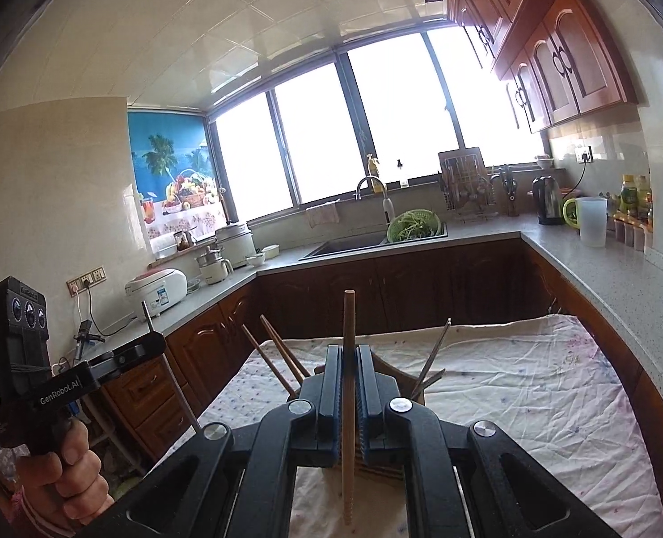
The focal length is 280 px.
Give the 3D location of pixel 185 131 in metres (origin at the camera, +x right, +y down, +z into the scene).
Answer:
(-1.280, -1.205, 1.943)

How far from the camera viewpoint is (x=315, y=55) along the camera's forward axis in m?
1.700

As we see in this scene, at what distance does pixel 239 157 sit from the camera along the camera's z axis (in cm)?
226.1

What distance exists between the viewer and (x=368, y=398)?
8.1 cm

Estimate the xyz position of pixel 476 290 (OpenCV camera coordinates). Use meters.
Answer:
(0.682, 0.096, 1.166)

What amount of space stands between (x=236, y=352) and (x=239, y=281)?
1.281ft

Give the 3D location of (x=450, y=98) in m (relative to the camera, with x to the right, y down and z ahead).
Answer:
(0.807, -1.202, 1.514)

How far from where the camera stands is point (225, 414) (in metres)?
0.485

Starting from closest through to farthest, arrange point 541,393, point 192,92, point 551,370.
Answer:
point 541,393 → point 551,370 → point 192,92

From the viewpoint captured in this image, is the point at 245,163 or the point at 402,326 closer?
the point at 402,326

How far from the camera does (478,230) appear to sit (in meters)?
1.184

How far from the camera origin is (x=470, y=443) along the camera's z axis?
57 millimetres

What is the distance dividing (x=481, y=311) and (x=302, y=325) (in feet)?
3.260

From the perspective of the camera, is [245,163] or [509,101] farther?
[245,163]

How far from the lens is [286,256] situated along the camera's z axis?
176.5 centimetres

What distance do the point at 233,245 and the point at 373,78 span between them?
1.592m

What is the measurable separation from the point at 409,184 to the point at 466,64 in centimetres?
106.0

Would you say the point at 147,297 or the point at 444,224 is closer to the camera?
the point at 147,297

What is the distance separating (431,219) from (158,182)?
6.230 ft

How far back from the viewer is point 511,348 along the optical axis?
43.4 centimetres

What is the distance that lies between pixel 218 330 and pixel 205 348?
125mm

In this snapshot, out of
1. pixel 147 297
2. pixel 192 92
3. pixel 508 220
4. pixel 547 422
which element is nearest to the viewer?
pixel 547 422

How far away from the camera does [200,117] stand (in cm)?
210.6
